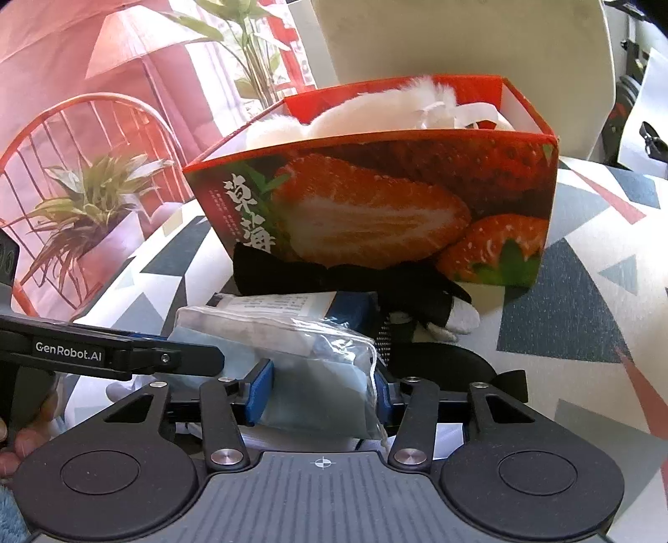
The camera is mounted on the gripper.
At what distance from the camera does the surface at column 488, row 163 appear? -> 16 cm
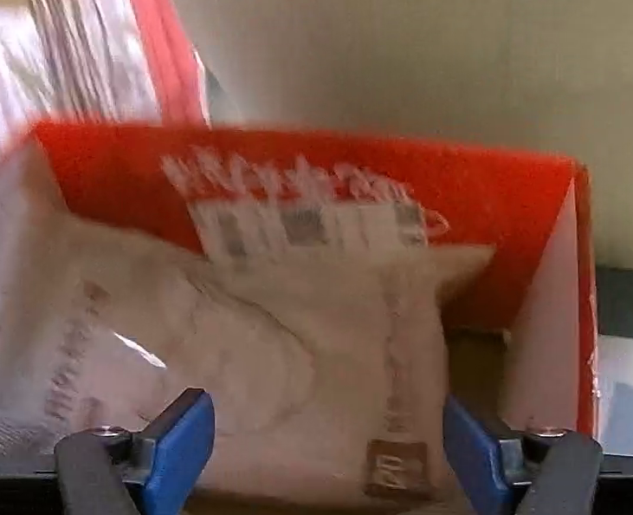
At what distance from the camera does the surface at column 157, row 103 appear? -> 83 cm
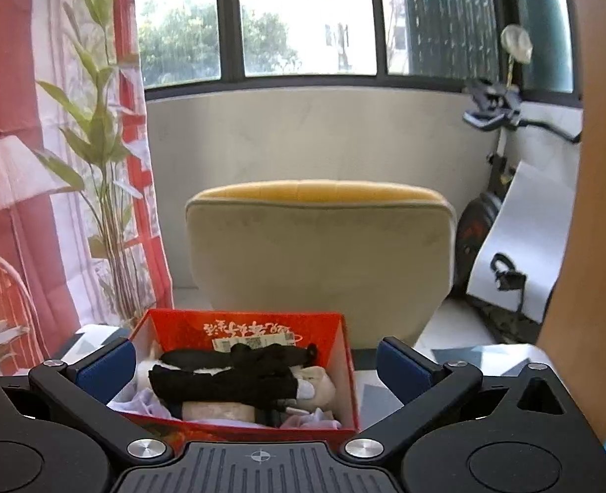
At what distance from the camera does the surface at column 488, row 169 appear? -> 176 cm
